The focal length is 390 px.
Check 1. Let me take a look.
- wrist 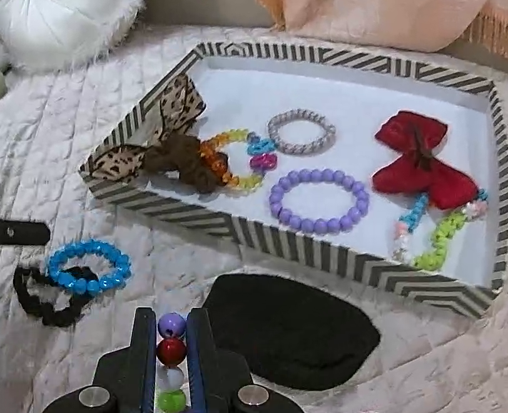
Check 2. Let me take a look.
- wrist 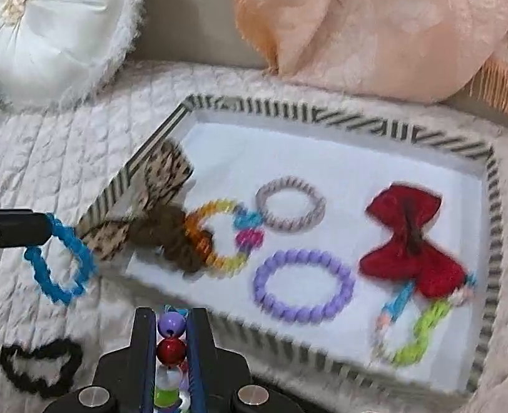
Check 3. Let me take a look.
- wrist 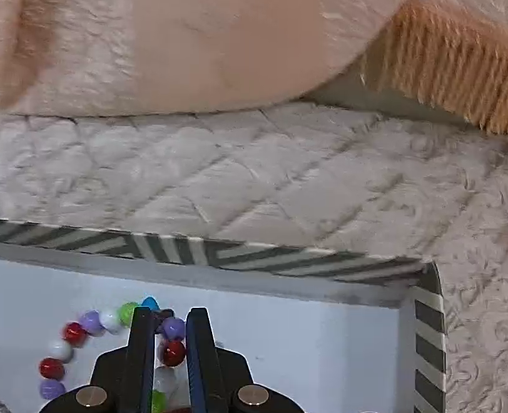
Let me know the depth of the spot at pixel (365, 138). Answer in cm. around 20.1 cm
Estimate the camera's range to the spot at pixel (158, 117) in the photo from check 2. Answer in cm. around 47.4 cm
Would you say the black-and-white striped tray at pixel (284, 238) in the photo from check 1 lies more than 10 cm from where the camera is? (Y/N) Y
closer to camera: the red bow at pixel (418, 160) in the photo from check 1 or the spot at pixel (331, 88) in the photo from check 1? the red bow at pixel (418, 160) in the photo from check 1
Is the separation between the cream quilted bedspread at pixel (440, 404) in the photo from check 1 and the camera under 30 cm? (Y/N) Y
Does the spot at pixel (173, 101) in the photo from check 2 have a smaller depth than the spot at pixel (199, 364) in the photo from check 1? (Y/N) N
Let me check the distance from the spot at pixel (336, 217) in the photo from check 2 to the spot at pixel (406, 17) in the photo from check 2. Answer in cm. around 23.5 cm
